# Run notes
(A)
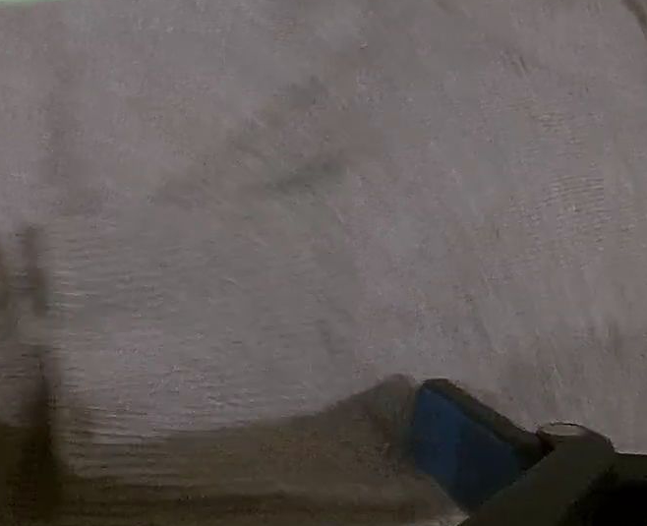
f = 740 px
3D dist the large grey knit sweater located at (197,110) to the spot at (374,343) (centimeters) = 6.8
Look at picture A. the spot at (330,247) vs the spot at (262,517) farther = spot at (330,247)
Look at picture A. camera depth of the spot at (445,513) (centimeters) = 13.3
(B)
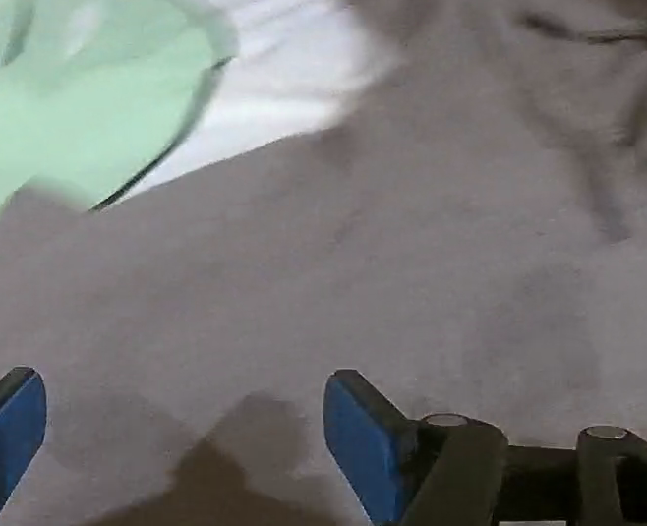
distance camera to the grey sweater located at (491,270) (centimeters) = 23.2
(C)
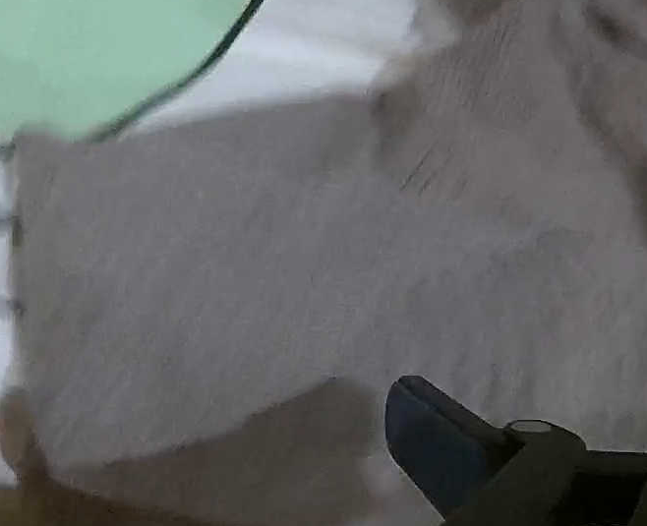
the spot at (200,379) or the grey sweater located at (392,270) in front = spot at (200,379)
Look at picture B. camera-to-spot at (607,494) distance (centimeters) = 8.3
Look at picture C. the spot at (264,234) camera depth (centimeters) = 18.4
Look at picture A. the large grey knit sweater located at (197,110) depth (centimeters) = 16.7
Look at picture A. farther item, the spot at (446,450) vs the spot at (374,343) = spot at (374,343)
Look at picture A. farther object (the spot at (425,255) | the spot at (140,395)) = spot at (425,255)
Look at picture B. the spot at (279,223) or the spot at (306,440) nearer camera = spot at (306,440)
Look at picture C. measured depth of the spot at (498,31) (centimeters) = 23.6
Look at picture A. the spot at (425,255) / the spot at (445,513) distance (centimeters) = 5.6
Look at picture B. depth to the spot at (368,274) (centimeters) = 22.4
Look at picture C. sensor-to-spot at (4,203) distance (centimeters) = 16.9
